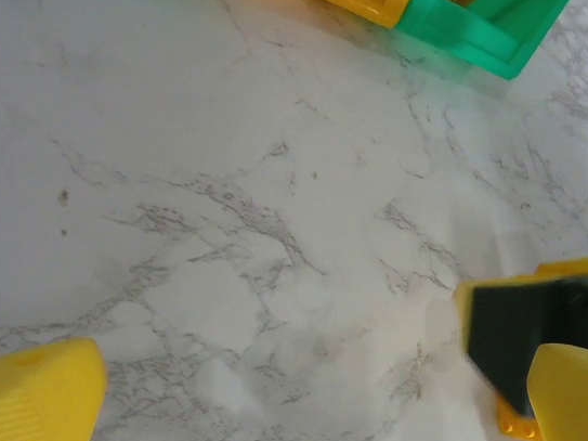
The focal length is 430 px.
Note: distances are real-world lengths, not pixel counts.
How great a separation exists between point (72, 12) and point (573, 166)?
422mm

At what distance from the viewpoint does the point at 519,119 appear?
14.57 inches

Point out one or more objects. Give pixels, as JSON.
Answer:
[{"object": "green bin", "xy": [497, 21]}]

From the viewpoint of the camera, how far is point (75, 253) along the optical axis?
0.641ft

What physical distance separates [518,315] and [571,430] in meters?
0.096

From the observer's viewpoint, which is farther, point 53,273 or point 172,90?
point 172,90

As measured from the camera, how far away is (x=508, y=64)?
32.0cm

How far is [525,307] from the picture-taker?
0.162 m

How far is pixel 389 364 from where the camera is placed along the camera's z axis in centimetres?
25.6

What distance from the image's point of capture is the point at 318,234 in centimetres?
25.4

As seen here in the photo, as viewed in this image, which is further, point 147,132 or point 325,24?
point 325,24

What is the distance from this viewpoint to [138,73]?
0.744 feet

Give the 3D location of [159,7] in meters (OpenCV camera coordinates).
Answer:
(-0.075, -0.119, 0.240)

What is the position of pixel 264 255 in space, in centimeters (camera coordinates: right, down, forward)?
(-1.6, 1.9, 23.6)

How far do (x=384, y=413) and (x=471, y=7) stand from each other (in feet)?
1.113

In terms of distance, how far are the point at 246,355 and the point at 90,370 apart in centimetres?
13.4

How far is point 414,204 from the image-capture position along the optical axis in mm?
293

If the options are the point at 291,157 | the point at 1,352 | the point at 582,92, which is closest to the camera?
the point at 1,352
